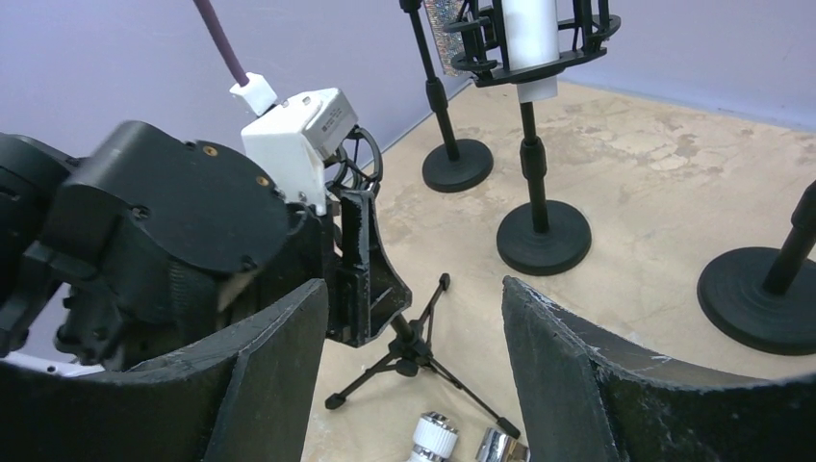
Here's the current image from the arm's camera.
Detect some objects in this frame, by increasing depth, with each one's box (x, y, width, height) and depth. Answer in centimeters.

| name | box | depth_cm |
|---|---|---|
| white cylinder | [501, 0, 59, 103] | 24.7 |
| white ribbed connector | [409, 412, 49, 50] | 36.4 |
| black round base stand | [698, 182, 118, 173] | 37.2 |
| black tripod | [325, 273, 196, 166] | 39.4 |
| black round base stand | [497, 103, 95, 173] | 49.2 |
| black round base stand | [422, 139, 72, 54] | 61.9 |
| black tripod | [399, 0, 95, 192] | 62.6 |

